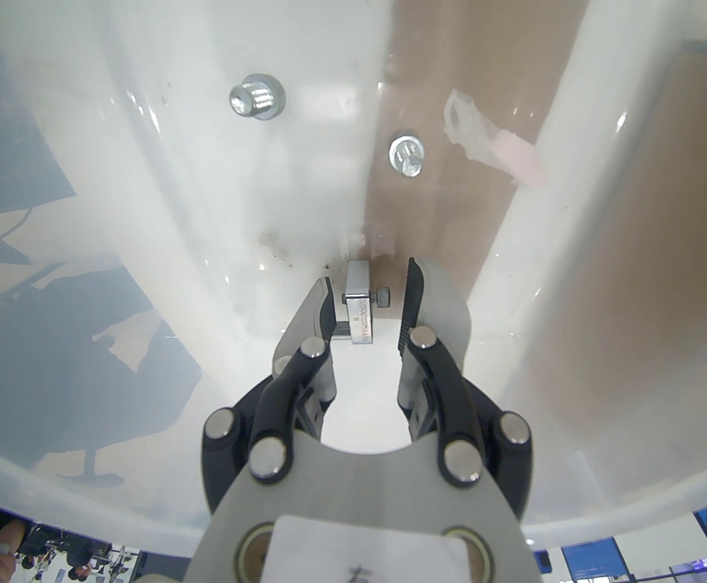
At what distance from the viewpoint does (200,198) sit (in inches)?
4.16

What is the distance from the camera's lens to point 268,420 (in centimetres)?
6.6

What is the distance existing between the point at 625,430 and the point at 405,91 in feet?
0.495

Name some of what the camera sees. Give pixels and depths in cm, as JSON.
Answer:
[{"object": "small metal clamp", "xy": [358, 310], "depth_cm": 11.5}]

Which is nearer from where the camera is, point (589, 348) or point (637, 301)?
point (637, 301)

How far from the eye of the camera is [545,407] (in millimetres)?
144

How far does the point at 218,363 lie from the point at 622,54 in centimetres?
24.6

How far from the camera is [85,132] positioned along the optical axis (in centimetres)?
8.3

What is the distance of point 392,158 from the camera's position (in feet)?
0.319

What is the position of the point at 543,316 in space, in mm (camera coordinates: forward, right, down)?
(149, 103, 21)

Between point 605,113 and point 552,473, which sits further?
point 552,473

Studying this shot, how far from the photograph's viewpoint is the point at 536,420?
14.3 centimetres

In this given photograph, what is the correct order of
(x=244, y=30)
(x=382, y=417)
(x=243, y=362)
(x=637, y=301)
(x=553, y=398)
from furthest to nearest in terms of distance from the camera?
(x=382, y=417) > (x=243, y=362) > (x=553, y=398) > (x=637, y=301) > (x=244, y=30)

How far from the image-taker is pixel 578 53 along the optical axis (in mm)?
79

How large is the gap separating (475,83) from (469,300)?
0.101 m

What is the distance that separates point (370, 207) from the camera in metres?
0.111

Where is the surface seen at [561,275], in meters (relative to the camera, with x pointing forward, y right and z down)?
(0.132, 0.101, -0.002)

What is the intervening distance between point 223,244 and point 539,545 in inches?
7.34
